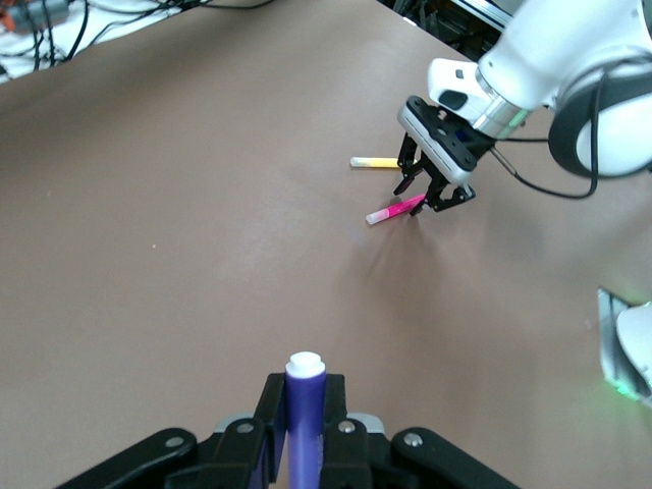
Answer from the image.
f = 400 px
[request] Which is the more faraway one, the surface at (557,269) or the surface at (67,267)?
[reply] surface at (557,269)
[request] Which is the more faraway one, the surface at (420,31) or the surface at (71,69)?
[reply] surface at (420,31)
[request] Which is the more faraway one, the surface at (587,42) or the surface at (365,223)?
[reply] surface at (365,223)
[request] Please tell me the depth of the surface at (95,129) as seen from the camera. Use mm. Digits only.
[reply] 521
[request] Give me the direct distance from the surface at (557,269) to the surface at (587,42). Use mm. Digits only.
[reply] 428
